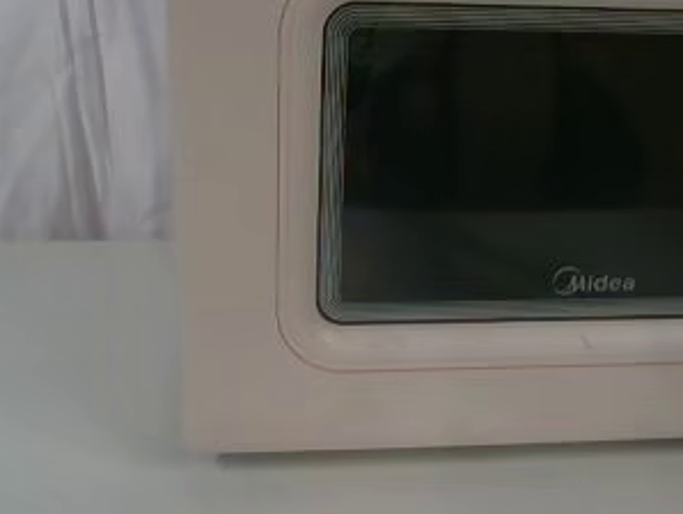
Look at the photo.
Hey, which is nearer the camera, the door near (571, 354) or the surface at (184, 141)?
Answer:
the surface at (184, 141)
the surface at (46, 60) further than 50 inches from cam
Yes or no?
Answer:
no
If you stretched a string from the door near (571, 354) straight to the surface at (46, 60), how long would it be (inches)? Roughly is fine.
Answer:
~18 inches
I'd like the distance from the camera to the surface at (60, 10). Report lengths in inches. Roughly is fine.
Answer:
~25 inches
The surface at (60, 10) is how far from the surface at (24, 382) (inches)? Roughly is fine.
Answer:
~12 inches
The surface at (415, 473) or the surface at (24, 382), which one's closer?
Answer:
the surface at (415, 473)
